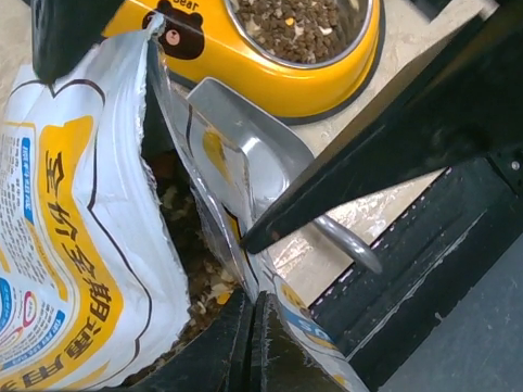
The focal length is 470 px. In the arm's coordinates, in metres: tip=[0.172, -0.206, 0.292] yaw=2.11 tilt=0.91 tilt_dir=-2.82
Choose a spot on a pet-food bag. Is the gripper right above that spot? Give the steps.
Pet-food bag: at (76, 316)
Where the gripper would land: (185, 260)
Error right in the picture ≈ -0.060 m
Error up in the picture ≈ -0.012 m
Picture right, in the arm's axes = (cos(yaw), sin(yaw)) = (cos(2.11), sin(2.11)) = (-0.513, 0.858)
Picture up, in the arm's axes = (-sin(yaw), cos(yaw)) = (-0.858, -0.513)
Move = error right × picture right + error up × picture up = -0.060 × (-0.513, 0.858) + (-0.012) × (-0.858, -0.513) = (0.041, -0.045) m
Target = tip + move = (0.172, -0.206) + (0.041, -0.045) = (0.213, -0.251) m
Distance to move = √(0.041² + (-0.045)²) = 0.061 m
Lined up (within 0.02 m)? 0.061 ≥ 0.02, so no
